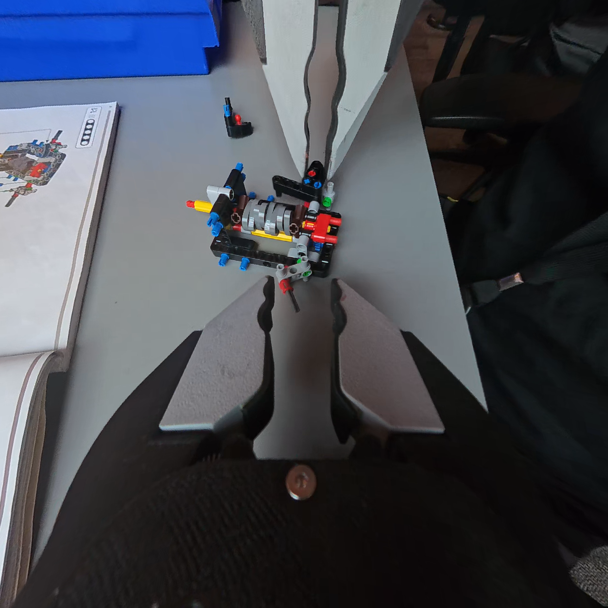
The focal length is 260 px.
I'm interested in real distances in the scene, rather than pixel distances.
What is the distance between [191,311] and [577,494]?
0.323 m

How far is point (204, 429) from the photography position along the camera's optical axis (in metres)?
0.063

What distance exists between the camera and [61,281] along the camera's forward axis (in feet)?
0.574

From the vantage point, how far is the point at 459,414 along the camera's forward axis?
66mm

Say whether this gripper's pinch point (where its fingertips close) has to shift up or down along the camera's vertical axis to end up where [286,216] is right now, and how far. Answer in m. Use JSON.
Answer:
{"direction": "up", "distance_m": 0.043}

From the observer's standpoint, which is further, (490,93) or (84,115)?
(490,93)

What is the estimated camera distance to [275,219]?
0.171 meters

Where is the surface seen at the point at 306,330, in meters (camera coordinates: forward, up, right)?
(0.171, -0.018, 0.001)

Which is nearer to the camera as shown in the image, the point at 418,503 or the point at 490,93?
the point at 418,503

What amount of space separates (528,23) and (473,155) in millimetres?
439

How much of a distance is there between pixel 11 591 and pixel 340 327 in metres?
0.184

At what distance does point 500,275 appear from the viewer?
0.210 m

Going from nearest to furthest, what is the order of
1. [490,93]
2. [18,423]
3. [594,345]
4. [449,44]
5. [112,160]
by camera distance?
[18,423] < [594,345] < [112,160] < [490,93] < [449,44]

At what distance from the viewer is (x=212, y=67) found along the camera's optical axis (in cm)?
29.8

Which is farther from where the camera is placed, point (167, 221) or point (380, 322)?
point (167, 221)

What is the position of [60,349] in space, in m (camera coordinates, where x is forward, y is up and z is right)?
(0.157, -0.028, -0.150)

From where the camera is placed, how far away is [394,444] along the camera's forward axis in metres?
0.062

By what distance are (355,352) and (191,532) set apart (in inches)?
2.34

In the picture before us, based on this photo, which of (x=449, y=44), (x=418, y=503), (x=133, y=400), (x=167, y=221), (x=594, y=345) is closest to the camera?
(x=418, y=503)

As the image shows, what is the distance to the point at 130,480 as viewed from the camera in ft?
0.176

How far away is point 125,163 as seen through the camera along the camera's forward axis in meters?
0.231

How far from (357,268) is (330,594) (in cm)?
17.2

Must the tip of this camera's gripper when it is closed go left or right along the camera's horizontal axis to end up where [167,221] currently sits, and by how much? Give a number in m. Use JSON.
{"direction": "left", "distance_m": 0.110}

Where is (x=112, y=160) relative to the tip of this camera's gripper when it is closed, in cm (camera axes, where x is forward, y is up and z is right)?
(8.1, 11.6, -17.5)

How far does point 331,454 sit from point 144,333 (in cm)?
13.9

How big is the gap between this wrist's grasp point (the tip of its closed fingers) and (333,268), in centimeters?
4.6

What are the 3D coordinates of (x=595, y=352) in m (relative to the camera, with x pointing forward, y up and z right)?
(0.156, -0.030, 0.179)
